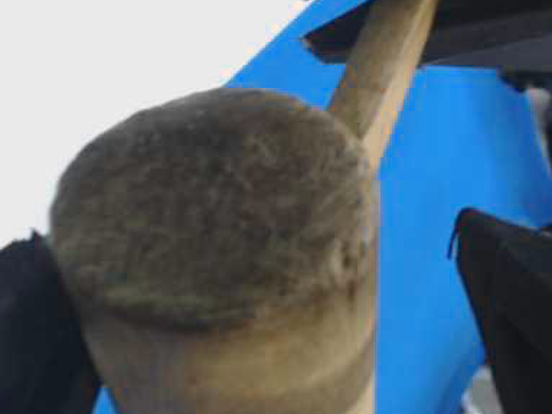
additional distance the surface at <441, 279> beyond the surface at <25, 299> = 20 in
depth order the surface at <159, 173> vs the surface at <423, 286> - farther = The surface at <423, 286>
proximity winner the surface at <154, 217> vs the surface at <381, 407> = The surface at <154, 217>
